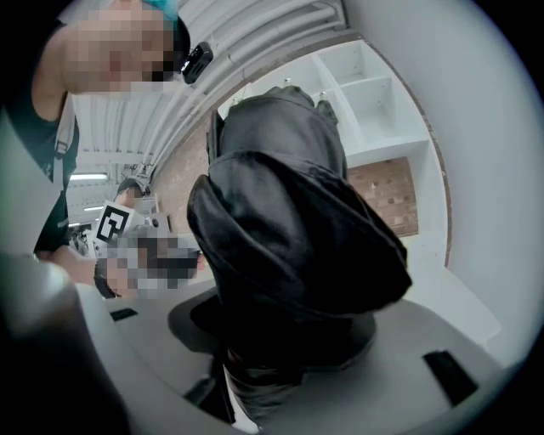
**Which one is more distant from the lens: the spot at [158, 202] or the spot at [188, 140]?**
The spot at [158, 202]

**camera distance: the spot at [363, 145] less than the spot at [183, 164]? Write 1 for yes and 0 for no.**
1

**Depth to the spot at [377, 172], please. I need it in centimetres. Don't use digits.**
Fifty-nine centimetres

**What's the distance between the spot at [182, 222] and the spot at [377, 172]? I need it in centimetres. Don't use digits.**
Two hundred thirty-four centimetres

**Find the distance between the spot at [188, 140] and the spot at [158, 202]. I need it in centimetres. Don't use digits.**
One hundred seventy-four centimetres

